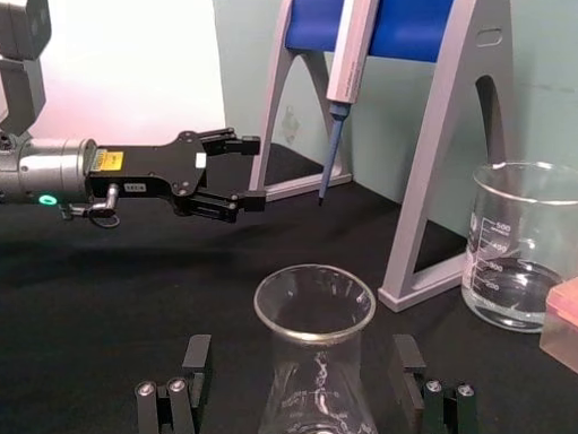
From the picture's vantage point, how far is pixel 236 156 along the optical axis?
805 millimetres

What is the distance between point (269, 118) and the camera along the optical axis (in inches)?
22.81

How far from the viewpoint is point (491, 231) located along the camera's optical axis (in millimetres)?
344

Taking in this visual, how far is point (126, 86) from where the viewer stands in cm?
100.5

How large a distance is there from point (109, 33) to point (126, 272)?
70.4 centimetres

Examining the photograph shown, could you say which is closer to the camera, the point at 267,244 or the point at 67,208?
the point at 67,208

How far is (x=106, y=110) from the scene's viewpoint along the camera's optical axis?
100.9 centimetres

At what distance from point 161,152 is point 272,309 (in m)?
0.26

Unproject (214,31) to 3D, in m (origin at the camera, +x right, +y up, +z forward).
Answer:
(-0.175, 0.437, 1.030)

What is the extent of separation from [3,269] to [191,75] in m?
0.70

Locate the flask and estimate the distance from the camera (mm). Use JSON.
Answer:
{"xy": [315, 389], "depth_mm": 161}

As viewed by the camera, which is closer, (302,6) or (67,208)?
(67,208)

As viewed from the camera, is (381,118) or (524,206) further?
(381,118)

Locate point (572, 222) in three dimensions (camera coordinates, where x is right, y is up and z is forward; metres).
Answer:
(0.201, -0.004, 0.317)

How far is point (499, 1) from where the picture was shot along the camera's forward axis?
0.32 m

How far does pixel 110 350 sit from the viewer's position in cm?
35.9

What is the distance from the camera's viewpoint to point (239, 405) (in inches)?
12.09

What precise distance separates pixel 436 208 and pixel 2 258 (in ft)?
1.68
